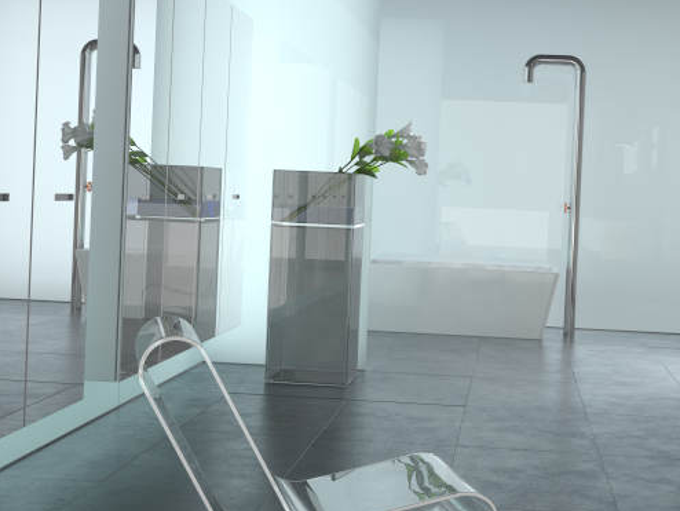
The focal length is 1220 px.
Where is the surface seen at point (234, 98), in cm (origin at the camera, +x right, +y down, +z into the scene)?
(-72, -107, 837)

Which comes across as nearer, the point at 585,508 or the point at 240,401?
the point at 585,508

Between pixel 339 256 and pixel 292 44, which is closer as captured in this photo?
pixel 339 256

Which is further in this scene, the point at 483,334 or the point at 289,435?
the point at 483,334

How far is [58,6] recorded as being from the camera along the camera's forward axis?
515cm

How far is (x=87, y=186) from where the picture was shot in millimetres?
5618

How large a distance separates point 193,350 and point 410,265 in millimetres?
3349

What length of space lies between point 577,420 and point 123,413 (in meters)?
2.76

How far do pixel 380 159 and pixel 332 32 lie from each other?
4.33 feet

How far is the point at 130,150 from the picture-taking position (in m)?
6.20

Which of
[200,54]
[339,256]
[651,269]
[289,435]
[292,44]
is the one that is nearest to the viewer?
[289,435]

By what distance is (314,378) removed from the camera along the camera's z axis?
28.1 feet

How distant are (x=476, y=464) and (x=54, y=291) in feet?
7.63

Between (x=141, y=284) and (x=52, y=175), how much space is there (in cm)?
140

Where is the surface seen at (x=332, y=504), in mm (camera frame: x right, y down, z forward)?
(-25, 892, 4423)

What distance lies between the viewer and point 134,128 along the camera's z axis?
6241 mm

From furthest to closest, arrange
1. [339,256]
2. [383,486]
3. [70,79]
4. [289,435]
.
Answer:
1. [339,256]
2. [289,435]
3. [70,79]
4. [383,486]

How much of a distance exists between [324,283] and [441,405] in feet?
4.08

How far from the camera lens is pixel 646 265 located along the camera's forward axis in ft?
41.8

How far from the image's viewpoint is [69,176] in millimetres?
5390

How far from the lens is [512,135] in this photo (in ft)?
42.2

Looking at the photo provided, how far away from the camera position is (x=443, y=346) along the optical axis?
11.0 metres

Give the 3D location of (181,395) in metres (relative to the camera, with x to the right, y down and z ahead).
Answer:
(-1.02, 0.90, 7.98)
